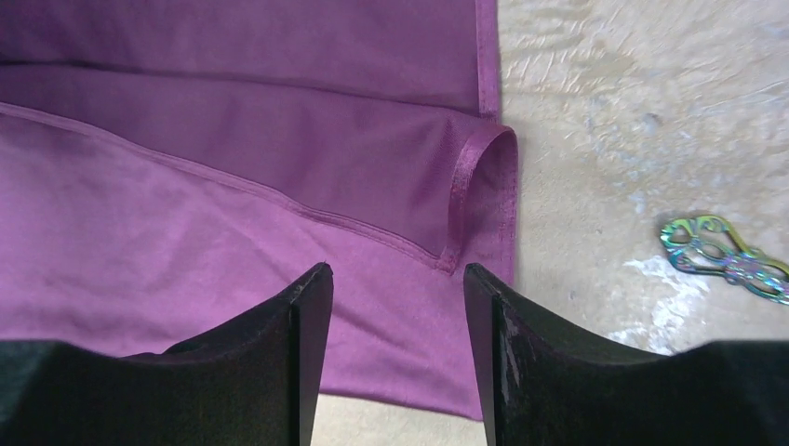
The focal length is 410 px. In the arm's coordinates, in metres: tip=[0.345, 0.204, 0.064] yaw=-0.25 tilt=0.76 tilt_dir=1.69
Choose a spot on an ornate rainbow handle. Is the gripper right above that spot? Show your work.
Ornate rainbow handle: pixel (738, 262)
Where the gripper would land: (433, 240)
Gap right in the image ≈ 0.126 m
Gap up in the image ≈ -0.001 m
Image right, in the arm's axes = (cos(yaw), sin(yaw)) = (cos(-0.25), sin(-0.25)) = (0.969, -0.247)
Image up, in the arm's axes = (-sin(yaw), cos(yaw)) = (0.247, 0.969)
Move = gap right · image right + gap up · image up = 0.126 · (0.969, -0.247) + (-0.001) · (0.247, 0.969) = (0.122, -0.032) m
Goal = tip + move = (0.345, 0.204) + (0.122, -0.032) = (0.467, 0.172) m
Distance to move = √(0.122² + (-0.032)²) = 0.126 m
Lined up (within 0.02 m)? 0.126 ≥ 0.02, so no
